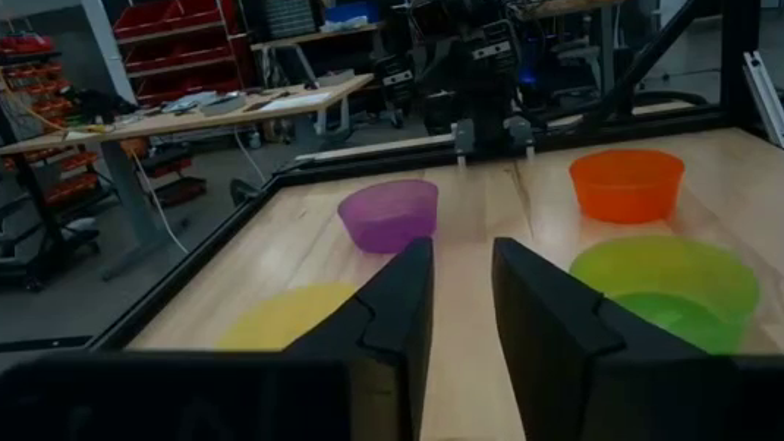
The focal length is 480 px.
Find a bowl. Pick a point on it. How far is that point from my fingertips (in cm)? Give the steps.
Where the fingertips would meet: at (472, 265), depth ≈ 11.0 cm
Bowl: at (400, 223), depth ≈ 52.0 cm
Ahead = object depth - fingertip depth = 52.0 - 11.0 = 41.0 cm
Right of the fingertips ≈ -4.0 cm
Down from the fingertips ≈ 2.6 cm
Total distance = √(ahead² + right² + down²) = √(41.0² + (-4.0)² + 2.6²) = 41.3 cm
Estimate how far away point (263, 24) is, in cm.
458.2
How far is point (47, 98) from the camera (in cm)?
312.7
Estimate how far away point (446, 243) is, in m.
0.529
